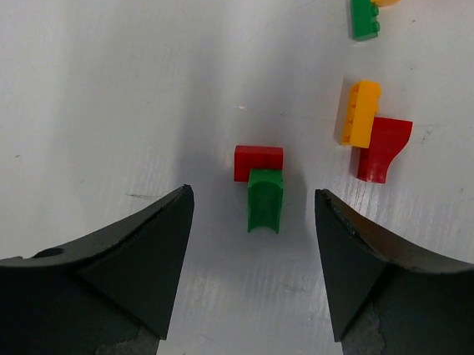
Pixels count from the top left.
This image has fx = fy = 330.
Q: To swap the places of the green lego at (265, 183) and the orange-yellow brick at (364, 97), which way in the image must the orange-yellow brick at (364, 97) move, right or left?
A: left
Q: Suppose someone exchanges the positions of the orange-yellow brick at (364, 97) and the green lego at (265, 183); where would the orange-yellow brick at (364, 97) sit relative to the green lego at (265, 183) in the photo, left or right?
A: left
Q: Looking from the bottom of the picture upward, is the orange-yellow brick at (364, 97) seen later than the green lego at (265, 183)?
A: yes
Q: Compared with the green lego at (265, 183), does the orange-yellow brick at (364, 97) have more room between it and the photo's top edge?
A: no
